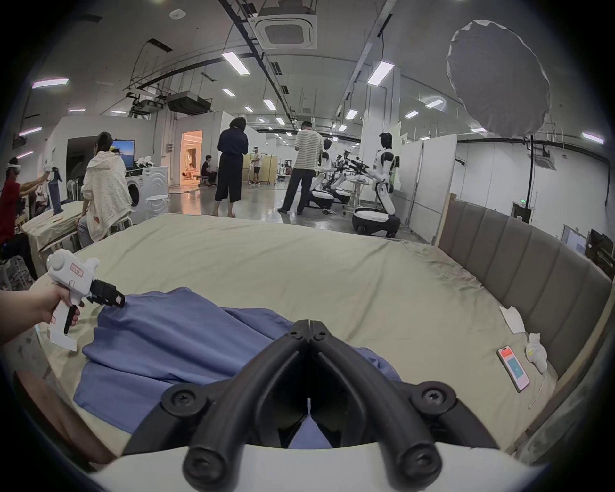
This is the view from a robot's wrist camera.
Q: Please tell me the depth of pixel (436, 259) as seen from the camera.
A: 82.8cm
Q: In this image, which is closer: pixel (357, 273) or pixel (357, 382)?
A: Pixel (357, 382)
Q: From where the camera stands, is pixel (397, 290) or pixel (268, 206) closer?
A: Pixel (397, 290)
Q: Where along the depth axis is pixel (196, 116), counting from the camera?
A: 526.1cm
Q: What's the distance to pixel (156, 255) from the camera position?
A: 54.0cm
